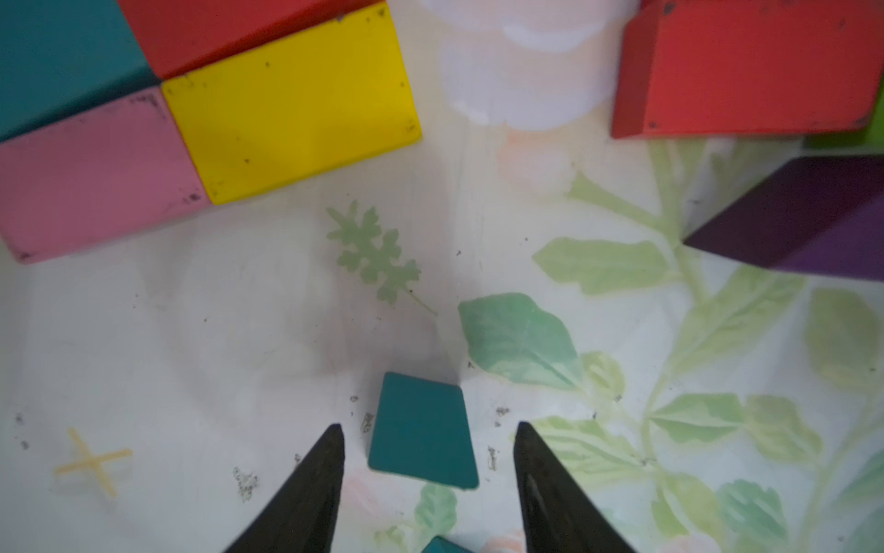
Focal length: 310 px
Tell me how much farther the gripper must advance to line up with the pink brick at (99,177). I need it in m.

Roughly 0.021 m.

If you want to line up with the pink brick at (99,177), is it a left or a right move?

Left for the pink brick at (99,177).

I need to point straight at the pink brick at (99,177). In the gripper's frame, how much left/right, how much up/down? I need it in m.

The gripper should go 0.089 m left and 0.071 m up.

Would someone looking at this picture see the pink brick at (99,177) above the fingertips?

Yes.

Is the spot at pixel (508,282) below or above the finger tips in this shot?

In the shot, the spot at pixel (508,282) is above the finger tips.

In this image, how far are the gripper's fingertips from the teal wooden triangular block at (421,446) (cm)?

0.7 cm in a straight line.

